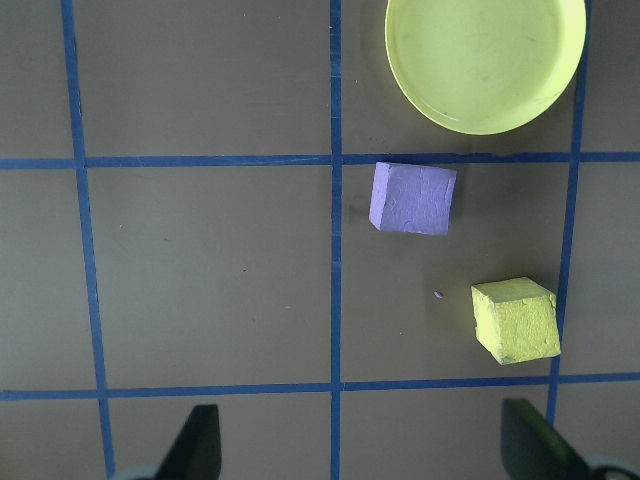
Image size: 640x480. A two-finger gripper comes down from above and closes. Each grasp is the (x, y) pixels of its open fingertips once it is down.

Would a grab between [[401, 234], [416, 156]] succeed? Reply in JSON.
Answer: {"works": true}

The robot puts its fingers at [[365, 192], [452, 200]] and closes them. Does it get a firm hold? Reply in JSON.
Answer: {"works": true}

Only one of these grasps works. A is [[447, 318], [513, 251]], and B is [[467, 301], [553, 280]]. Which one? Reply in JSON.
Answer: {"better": "B", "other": "slips"}

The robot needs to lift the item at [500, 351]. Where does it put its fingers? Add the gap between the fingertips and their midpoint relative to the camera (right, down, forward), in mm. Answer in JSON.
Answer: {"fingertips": [[480, 350], [547, 285]], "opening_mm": 90, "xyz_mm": [186, 77, 452]}

